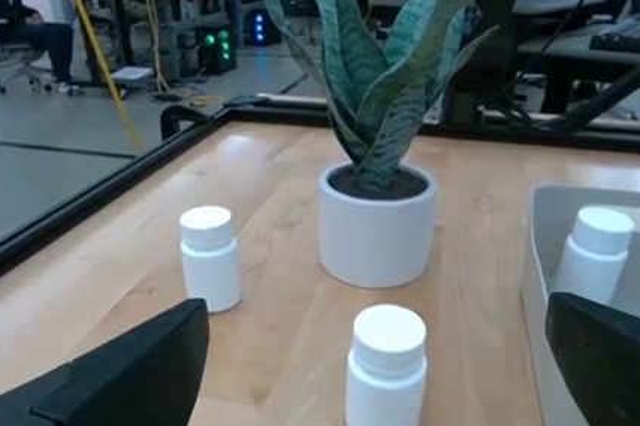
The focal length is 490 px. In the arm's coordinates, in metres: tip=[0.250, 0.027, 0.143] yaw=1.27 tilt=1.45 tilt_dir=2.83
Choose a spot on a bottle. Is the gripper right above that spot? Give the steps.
Bottle: at (388, 365)
Going straight down, the gripper lands: below the picture
Offset right in the picture ≈ 0.020 m
Offset up in the picture ≈ 0.086 m
Picture right, in the arm's axes = (cos(yaw), sin(yaw)) = (cos(1.27), sin(1.27)) = (0.296, 0.955)
Picture up, in the arm's axes = (-sin(yaw), cos(yaw)) = (-0.955, 0.296)
Move = offset right × picture right + offset up × picture up = 0.020 × (0.296, 0.955) + 0.086 × (-0.955, 0.296) = (-0.076, 0.045) m
New position = tip + move = (0.250, 0.027) + (-0.076, 0.045) = (0.174, 0.072) m
Length of the move = √((-0.076)² + 0.045²) = 0.088 m
Lined up (within 0.02 m)? 0.088 ≥ 0.02, so no
